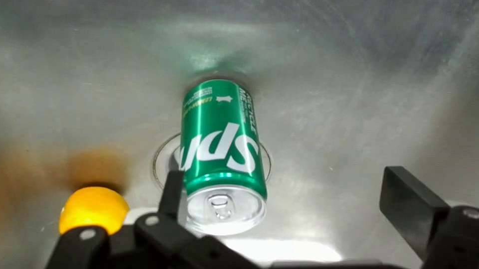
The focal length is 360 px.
Operator: What's the actual width across the green can?
Robot: I'd say 0.053 m.
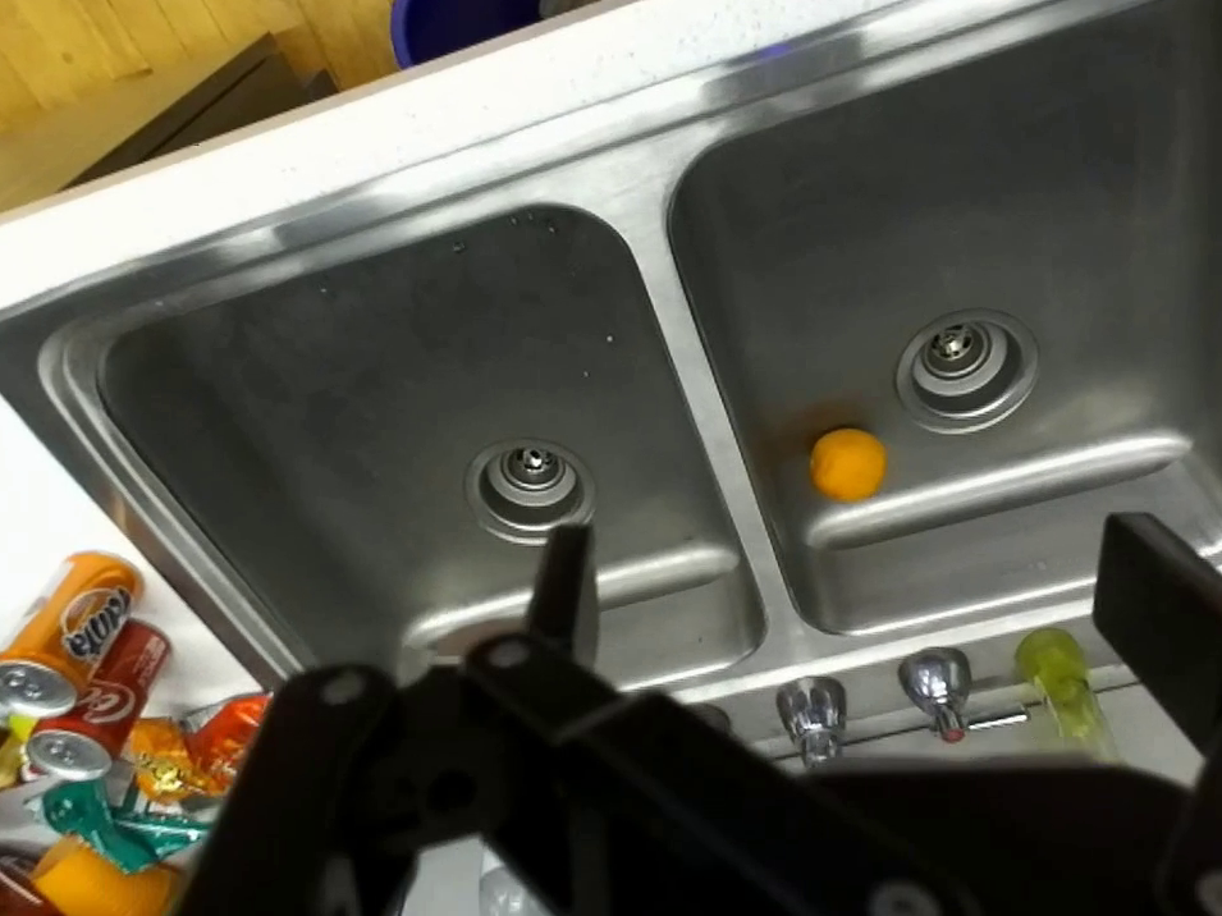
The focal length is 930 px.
Operator: What's the actual width across the can at (40, 673)?
Robot: I'd say 0.057 m.
